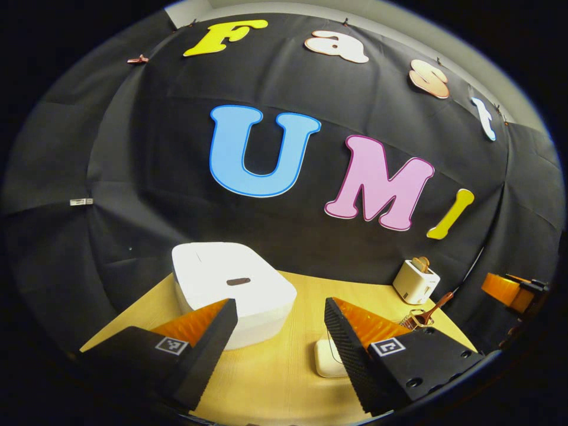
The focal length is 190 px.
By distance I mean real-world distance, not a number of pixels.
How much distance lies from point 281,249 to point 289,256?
49 mm

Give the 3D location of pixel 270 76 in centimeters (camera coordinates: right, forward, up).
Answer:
(-4.1, 44.0, 47.7)

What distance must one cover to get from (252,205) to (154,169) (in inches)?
15.94

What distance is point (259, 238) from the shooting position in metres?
0.668

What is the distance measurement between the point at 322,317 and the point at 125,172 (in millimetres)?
914

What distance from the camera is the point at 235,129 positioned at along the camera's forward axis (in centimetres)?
50.6

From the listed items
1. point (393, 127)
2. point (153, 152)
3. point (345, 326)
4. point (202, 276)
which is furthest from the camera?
point (153, 152)

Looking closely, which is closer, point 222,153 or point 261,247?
point 222,153

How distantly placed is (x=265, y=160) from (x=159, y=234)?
1.806 ft

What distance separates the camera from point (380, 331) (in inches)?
3.13

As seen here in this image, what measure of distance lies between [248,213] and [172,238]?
0.373 m

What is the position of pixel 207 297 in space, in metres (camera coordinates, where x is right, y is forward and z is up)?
(-0.132, 0.279, -0.166)

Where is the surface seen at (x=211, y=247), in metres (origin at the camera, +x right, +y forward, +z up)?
(-0.197, 0.482, -0.106)

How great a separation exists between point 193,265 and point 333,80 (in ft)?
2.285

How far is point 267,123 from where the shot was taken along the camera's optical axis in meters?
0.499

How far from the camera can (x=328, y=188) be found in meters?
0.572

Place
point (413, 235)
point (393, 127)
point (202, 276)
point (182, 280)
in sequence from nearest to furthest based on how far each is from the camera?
1. point (182, 280)
2. point (202, 276)
3. point (393, 127)
4. point (413, 235)

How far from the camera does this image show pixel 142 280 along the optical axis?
631mm

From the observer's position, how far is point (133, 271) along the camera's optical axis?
59.9 cm

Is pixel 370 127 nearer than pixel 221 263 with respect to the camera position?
No

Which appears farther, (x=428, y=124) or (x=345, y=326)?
(x=428, y=124)

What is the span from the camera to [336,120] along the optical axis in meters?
0.485

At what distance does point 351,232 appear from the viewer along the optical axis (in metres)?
0.638
